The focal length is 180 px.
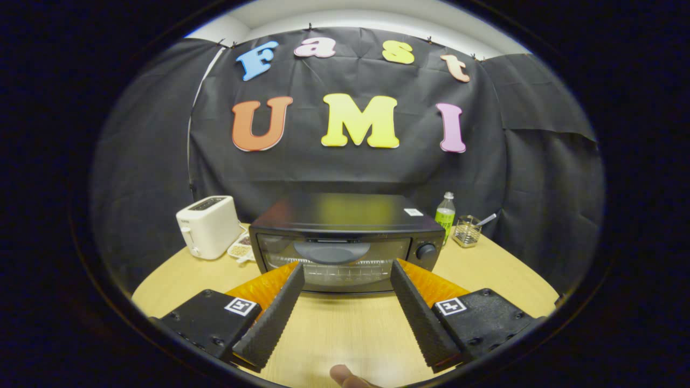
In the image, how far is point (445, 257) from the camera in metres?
0.43

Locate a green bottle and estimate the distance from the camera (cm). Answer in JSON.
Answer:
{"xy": [444, 215], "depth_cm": 47.2}

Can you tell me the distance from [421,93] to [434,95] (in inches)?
3.01

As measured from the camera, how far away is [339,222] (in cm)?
26.8

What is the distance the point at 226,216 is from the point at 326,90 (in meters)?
0.78

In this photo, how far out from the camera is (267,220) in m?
0.26

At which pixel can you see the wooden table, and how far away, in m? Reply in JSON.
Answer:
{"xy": [351, 328], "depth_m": 0.224}

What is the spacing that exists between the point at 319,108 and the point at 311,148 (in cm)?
23.9

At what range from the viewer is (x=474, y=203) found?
84.1cm

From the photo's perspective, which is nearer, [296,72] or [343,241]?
[343,241]

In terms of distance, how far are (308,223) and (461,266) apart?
427 mm

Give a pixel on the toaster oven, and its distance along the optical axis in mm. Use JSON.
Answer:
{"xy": [346, 237], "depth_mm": 242}

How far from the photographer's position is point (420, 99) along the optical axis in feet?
2.42

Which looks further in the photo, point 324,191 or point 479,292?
point 324,191

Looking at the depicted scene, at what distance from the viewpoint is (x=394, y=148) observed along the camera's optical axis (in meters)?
0.77

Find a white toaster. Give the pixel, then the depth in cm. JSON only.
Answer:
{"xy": [207, 225], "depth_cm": 36.7}

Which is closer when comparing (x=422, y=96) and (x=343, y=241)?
(x=343, y=241)

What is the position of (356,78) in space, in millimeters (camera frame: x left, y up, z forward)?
(-35, 727, 705)

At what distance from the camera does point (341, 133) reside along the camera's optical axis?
74.9cm

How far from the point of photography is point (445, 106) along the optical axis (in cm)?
72.3

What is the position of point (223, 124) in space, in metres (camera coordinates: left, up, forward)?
(0.662, 0.461, 0.668)
